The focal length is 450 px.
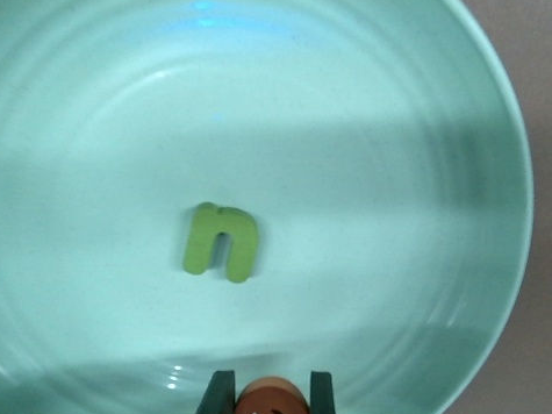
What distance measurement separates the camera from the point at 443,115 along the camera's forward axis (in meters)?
0.14

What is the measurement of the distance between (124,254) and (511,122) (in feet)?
0.43

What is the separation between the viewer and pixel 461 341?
0.16 metres

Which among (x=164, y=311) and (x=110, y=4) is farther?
(x=164, y=311)

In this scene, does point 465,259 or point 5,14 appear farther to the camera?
point 465,259

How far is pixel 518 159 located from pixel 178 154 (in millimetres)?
108

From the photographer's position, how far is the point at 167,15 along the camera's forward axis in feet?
0.45

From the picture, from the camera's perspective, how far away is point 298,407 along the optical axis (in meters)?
0.14

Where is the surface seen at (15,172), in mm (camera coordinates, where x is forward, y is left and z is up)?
(144, 80, 10)

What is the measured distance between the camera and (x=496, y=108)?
0.13 metres

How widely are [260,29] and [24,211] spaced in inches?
3.70

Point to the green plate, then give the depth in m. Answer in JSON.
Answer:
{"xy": [35, 95], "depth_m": 0.139}

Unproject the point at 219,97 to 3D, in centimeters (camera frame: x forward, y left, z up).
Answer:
(14.6, 1.8, 3.5)

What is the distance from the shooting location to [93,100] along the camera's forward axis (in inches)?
5.63

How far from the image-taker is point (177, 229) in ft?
0.51

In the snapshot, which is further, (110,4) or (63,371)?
(63,371)

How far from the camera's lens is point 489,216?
0.488 feet

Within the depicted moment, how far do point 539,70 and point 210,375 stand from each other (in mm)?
165
